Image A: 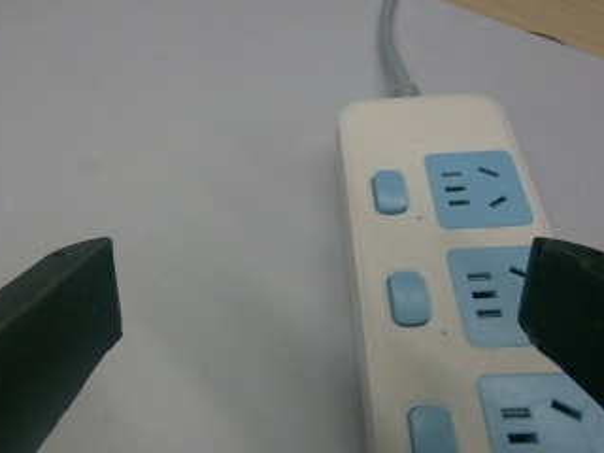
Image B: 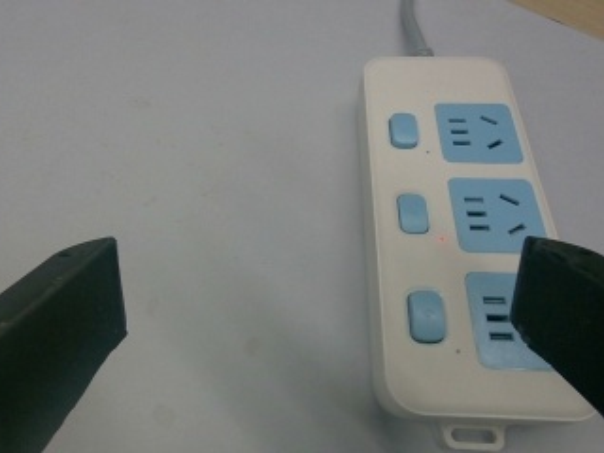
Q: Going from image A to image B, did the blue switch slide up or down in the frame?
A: down
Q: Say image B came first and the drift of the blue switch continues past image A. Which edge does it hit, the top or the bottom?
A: the top
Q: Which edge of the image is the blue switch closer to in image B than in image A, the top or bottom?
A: bottom
